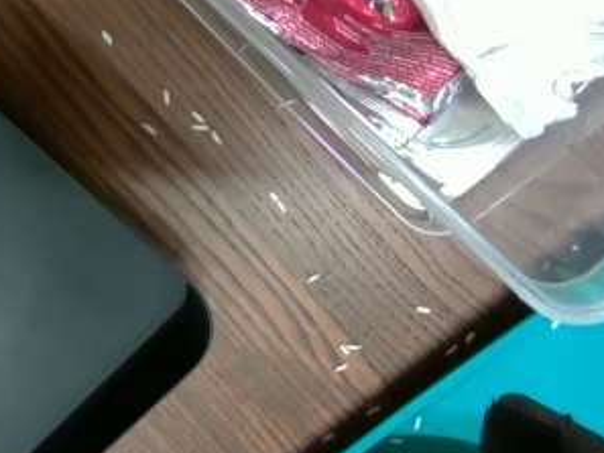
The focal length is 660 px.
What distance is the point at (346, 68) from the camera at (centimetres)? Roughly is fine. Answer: 25 centimetres or so.
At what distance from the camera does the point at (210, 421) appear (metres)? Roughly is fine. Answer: About 0.31 metres from the camera.
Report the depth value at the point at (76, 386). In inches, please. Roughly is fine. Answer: Looks like 12 inches.
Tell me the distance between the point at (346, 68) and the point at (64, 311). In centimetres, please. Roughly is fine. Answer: It's about 16 centimetres.
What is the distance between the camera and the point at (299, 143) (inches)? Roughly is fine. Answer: Depth: 11 inches.
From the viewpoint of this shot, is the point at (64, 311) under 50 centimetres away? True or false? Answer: True
